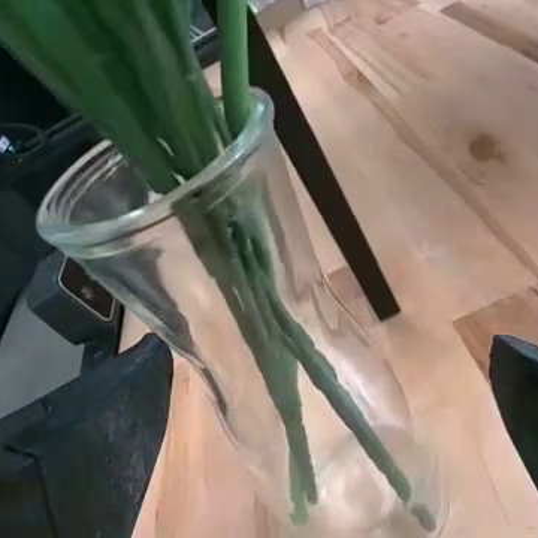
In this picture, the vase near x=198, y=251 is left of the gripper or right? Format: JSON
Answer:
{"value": "left"}
